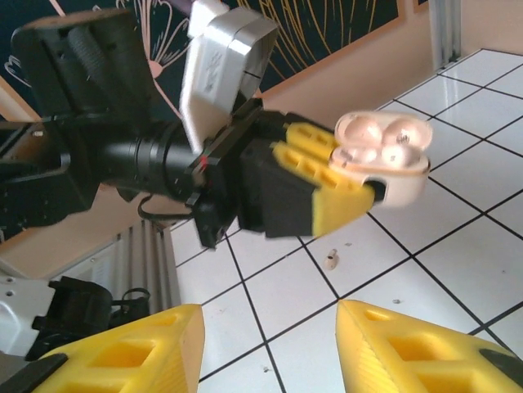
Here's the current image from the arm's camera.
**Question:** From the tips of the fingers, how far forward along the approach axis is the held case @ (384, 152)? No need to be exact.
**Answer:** About 11 cm.

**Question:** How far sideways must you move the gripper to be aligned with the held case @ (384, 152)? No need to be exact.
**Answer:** Right 7 cm.

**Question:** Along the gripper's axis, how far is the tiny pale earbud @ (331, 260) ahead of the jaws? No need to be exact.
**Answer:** About 26 cm.

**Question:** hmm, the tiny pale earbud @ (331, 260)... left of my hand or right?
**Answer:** Right.

